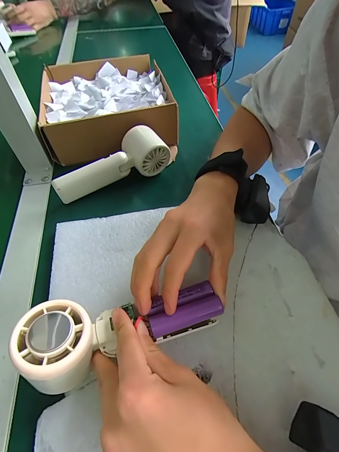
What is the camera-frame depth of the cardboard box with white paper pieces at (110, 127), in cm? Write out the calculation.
Opposite edges: (39, 109), (178, 109)
True size across the view ≈ 24.6 cm
Size in pixels = 178 − 39 = 139 px
Focal length ≈ 250 px
Depth = focal length × true size / size in pixels = 250 × 24.6 / 139 = 44.2 cm
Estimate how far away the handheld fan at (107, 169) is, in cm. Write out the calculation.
Opposite edges: (64, 204), (162, 140)
True size across the view ≈ 16.3 cm
Size in pixels = √((162 − 64)² + (204 − 140)²) = 117 px
Depth = focal length × true size / size in pixels = 250 × 16.3 / 117 = 34.8 cm
